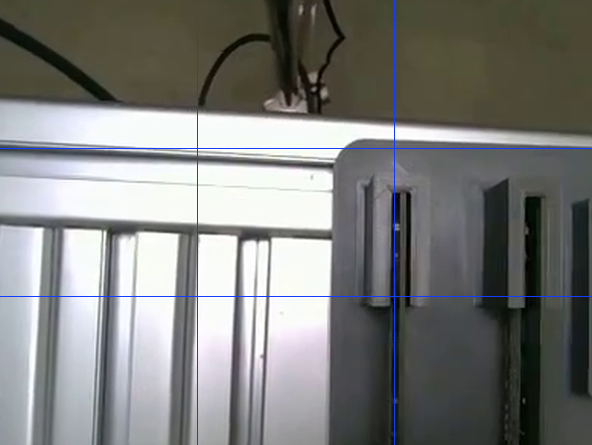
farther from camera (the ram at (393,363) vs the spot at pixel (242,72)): spot at pixel (242,72)
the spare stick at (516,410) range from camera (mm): 156
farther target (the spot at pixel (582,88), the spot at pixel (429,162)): spot at pixel (582,88)
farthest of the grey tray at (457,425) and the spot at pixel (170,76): spot at pixel (170,76)
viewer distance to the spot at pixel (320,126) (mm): 188
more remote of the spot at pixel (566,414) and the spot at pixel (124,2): spot at pixel (124,2)
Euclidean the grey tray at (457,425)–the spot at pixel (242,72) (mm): 951
